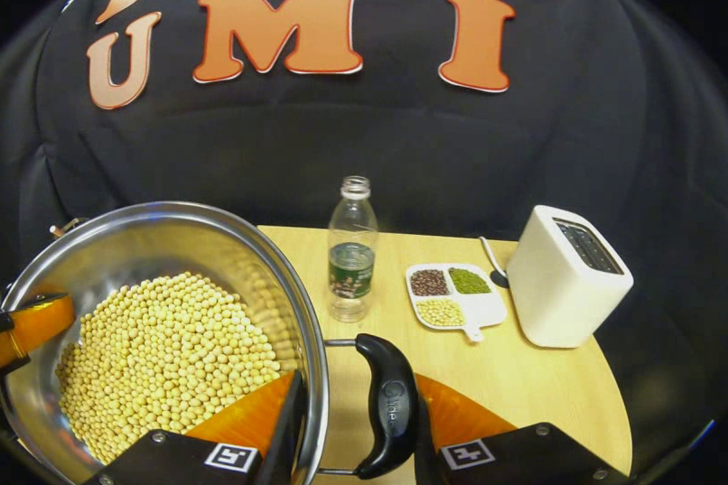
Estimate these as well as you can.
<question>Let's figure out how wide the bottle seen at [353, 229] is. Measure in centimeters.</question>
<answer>Somewhere near 5.3 centimeters.</answer>
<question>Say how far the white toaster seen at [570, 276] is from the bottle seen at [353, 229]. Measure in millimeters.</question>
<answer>277 millimeters or so.</answer>
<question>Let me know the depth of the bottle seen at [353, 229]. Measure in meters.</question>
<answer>0.330 meters.</answer>
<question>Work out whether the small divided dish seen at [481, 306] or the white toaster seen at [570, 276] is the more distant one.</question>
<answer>The small divided dish is further.</answer>
